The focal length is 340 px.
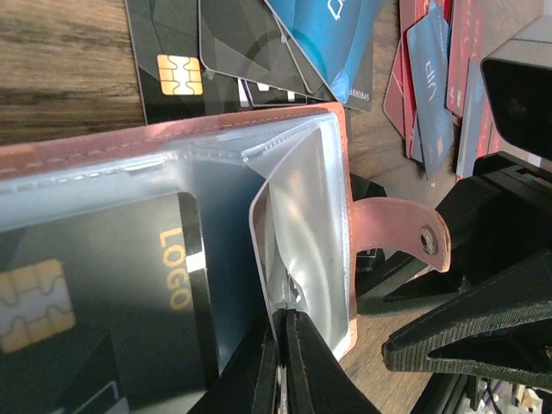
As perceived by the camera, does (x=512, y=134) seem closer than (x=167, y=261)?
No

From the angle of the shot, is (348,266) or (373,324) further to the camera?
(373,324)

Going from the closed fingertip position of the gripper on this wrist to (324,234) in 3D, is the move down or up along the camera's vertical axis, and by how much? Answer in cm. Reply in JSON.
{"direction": "up", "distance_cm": 2.7}

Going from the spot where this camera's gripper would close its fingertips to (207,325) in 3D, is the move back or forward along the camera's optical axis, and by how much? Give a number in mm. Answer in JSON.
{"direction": "back", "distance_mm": 21}

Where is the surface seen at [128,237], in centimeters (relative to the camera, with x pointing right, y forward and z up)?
(-2.7, 6.0, -0.5)

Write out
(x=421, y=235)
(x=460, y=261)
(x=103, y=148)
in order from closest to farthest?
(x=103, y=148) < (x=421, y=235) < (x=460, y=261)

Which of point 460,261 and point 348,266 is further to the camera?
point 460,261

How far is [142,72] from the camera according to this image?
0.235 ft

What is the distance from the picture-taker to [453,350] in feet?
0.425

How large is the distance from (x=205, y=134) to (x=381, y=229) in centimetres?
8.1

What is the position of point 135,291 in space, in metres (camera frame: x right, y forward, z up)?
(-0.026, 0.061, -0.015)

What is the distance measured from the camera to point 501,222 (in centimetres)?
14.8

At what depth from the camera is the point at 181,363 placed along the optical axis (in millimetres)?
70

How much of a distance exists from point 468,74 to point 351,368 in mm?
219

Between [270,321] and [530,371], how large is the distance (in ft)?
0.379

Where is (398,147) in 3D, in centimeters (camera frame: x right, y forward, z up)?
(6.0, 17.1, 3.2)

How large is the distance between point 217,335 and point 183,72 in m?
0.062

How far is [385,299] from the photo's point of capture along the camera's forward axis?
0.492 feet

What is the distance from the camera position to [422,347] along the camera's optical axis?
11.9 centimetres

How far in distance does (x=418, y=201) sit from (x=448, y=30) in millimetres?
107

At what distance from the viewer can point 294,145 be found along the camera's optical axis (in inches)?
3.68

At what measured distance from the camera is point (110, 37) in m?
0.066

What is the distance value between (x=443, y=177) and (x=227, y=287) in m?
0.201

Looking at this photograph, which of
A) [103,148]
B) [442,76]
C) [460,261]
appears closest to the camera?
[103,148]

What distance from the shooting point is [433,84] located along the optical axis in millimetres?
193

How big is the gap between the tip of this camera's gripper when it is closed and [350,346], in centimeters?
5.9

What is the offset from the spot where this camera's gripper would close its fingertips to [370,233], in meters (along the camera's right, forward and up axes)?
(0.035, 0.036, 0.026)
